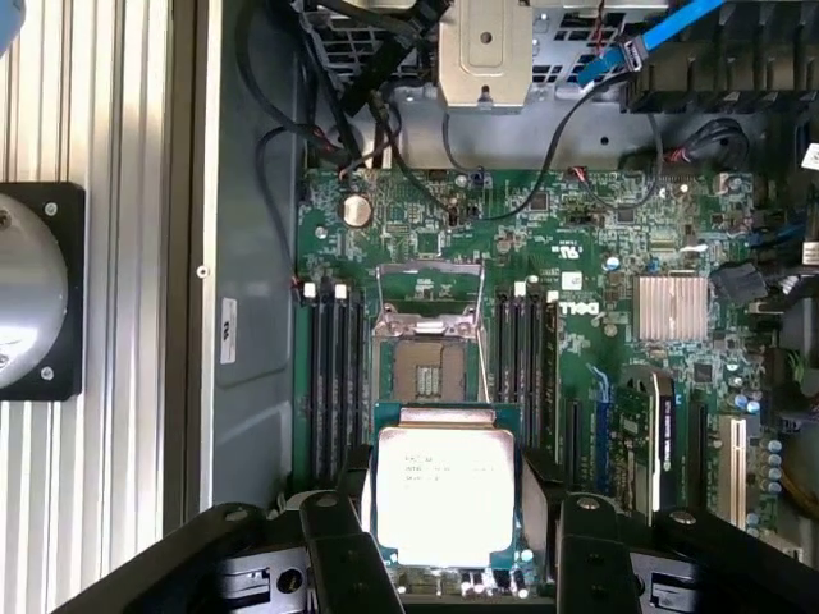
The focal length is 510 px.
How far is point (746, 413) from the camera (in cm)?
33.1
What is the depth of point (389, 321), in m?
0.333
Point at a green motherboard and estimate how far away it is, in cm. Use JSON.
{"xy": [630, 370], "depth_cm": 30.3}
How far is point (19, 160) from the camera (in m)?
0.379
